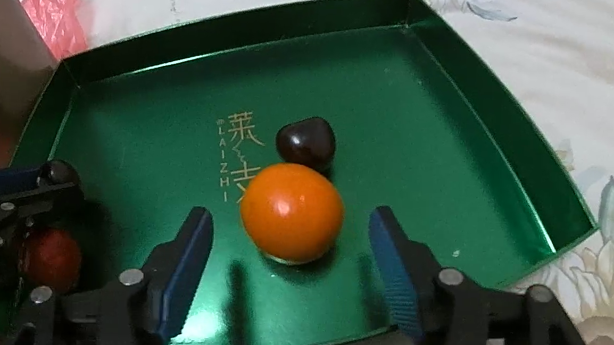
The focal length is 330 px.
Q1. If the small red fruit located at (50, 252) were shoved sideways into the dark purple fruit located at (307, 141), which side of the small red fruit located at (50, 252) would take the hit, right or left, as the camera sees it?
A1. right

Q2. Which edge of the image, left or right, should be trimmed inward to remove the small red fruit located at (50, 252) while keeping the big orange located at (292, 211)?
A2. left

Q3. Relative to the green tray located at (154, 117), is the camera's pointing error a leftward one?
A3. no

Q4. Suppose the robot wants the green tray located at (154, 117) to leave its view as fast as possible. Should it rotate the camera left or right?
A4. right

